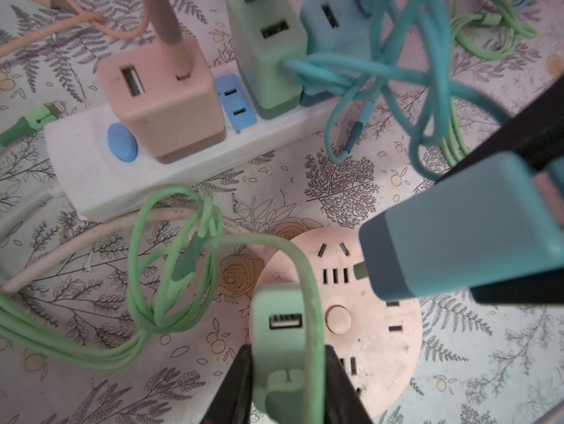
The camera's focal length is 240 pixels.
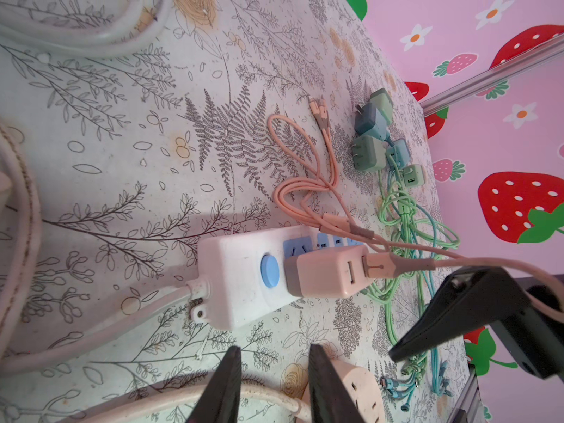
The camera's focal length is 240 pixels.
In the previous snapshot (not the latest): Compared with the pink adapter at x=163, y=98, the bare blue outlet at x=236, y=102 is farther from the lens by 5.3 cm.
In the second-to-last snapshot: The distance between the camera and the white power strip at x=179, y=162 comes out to 13.6 cm.
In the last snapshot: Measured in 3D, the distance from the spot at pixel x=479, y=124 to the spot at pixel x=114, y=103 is 89.2 cm.
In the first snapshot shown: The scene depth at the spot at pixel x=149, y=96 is 9.3 cm.
